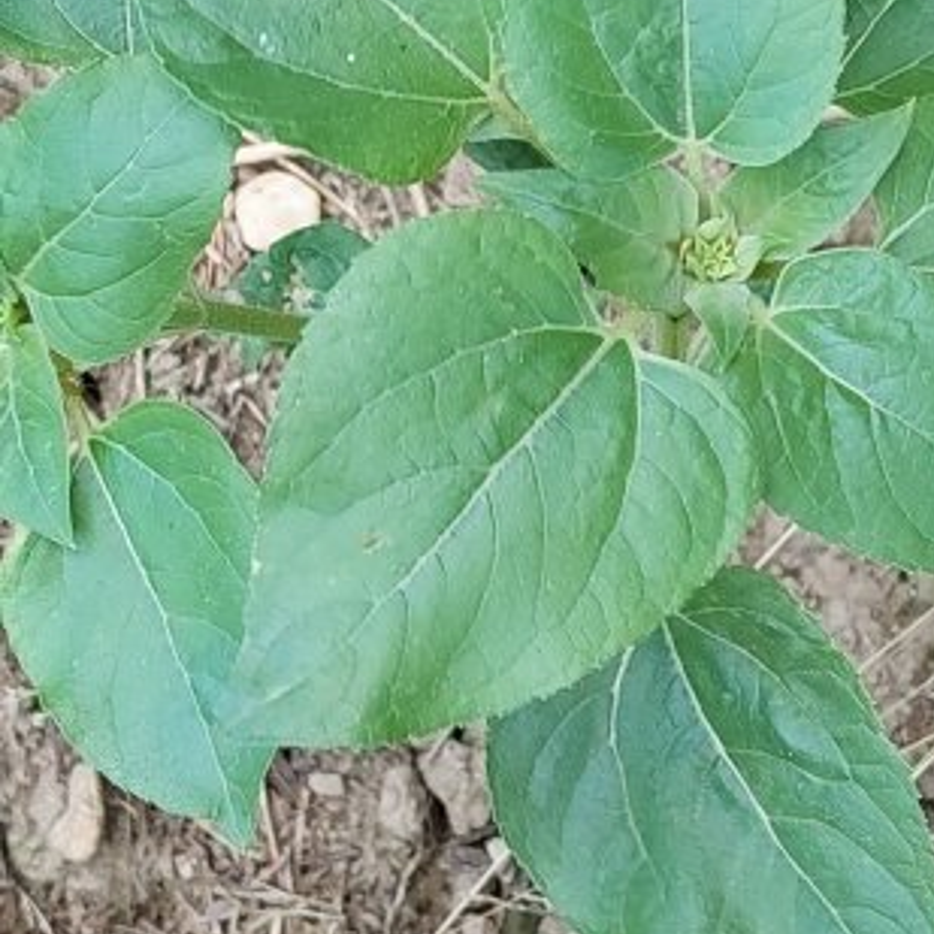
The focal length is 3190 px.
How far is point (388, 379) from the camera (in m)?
0.57
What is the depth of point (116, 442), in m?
0.66
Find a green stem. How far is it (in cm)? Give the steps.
Position in the image: (234, 318)
Opposite edges: (173, 309), (300, 330)
Apparent size = √((300 − 173)² + (330 − 309)²) = 129 px
Real size ≈ 2.7 cm
Depth = focal length × real size / apparent size = 3190 × 2.7 / 129 = 66.8 cm
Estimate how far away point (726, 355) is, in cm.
61.6
